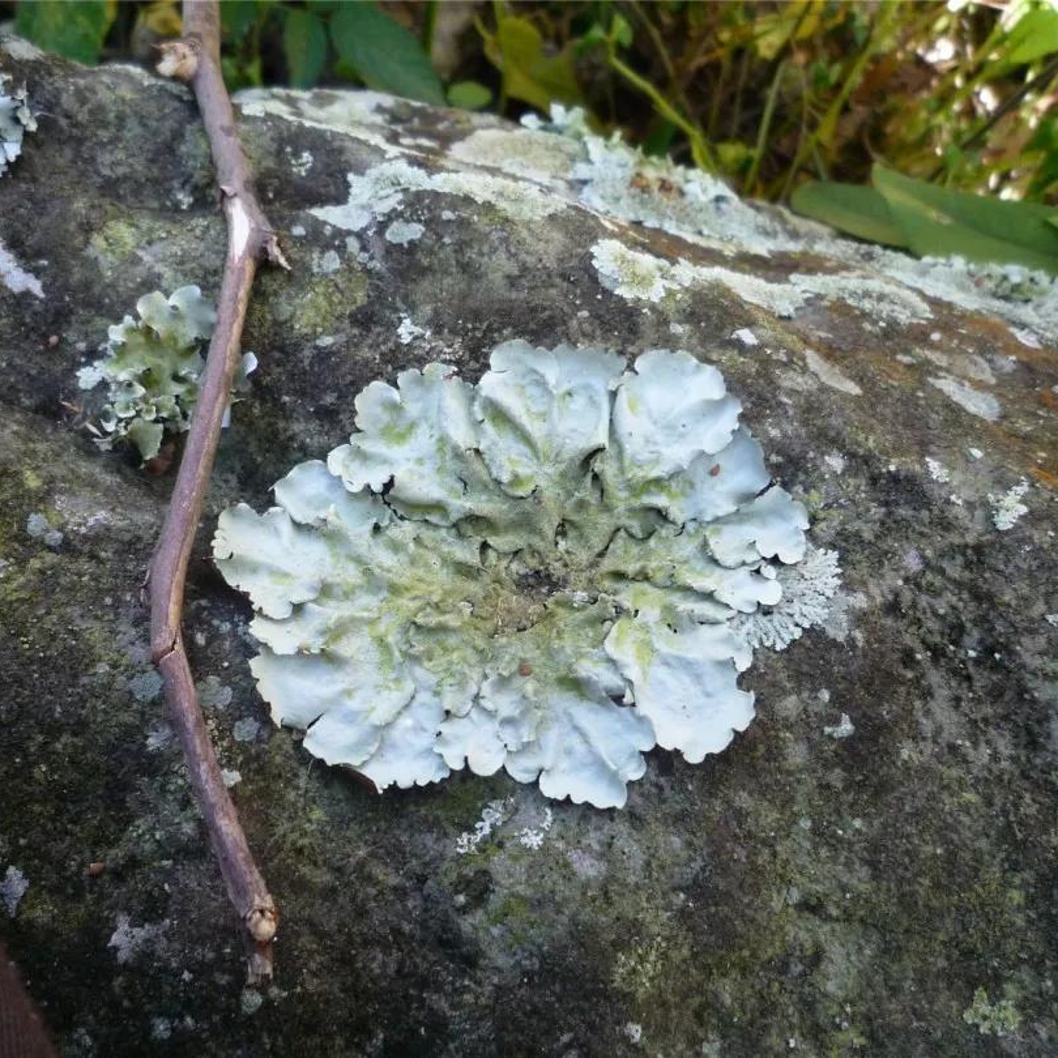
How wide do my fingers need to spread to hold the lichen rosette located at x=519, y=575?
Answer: Around 10.2 cm
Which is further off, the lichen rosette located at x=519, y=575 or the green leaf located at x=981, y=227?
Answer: The green leaf
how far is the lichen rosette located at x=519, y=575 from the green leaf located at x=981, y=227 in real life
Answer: Around 18.3 cm
